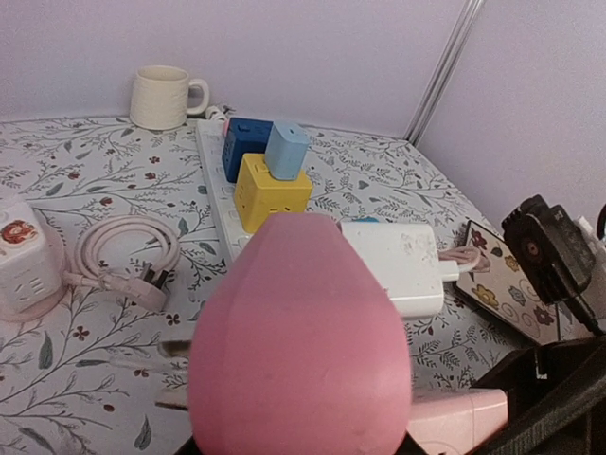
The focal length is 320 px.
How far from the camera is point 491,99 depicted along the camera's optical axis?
60.7 centimetres

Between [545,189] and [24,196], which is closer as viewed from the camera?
[24,196]

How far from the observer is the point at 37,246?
0.556 feet

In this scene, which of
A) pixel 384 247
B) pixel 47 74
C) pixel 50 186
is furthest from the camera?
pixel 47 74

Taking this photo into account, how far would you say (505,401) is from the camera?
88mm

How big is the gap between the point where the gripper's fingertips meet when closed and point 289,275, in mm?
52

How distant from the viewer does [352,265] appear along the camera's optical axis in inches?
2.61

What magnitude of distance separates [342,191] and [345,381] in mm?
460

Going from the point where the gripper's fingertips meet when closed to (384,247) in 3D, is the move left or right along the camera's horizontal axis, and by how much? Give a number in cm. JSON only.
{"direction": "right", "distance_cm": 3.3}

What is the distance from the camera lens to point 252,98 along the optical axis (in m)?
0.60

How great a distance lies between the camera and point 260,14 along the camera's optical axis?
0.49 metres

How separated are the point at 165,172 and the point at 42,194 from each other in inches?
6.59

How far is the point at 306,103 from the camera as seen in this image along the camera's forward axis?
65.3cm

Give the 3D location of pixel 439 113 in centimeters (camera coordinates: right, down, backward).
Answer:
(36.1, -28.3, -75.0)

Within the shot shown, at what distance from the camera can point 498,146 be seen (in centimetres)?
60.9

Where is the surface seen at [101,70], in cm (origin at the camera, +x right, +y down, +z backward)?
(-33.8, -26.0, -43.8)

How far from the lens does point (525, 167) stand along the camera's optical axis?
55.3 cm

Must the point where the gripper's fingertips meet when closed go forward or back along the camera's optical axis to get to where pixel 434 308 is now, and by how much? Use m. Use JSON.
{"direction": "forward", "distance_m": 0.024}

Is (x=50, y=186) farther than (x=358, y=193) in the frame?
No

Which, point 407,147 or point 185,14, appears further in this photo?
point 407,147

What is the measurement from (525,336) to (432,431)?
0.38m

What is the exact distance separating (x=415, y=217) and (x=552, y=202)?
31.4cm

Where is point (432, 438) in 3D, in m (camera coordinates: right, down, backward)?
(0.043, 0.071, -0.084)

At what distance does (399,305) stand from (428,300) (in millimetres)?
12

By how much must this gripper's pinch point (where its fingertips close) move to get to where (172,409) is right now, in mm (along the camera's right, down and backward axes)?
(-94, 86, -105)

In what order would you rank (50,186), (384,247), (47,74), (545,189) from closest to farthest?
(384,247) < (50,186) < (47,74) < (545,189)

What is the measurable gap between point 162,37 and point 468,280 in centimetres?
60.8
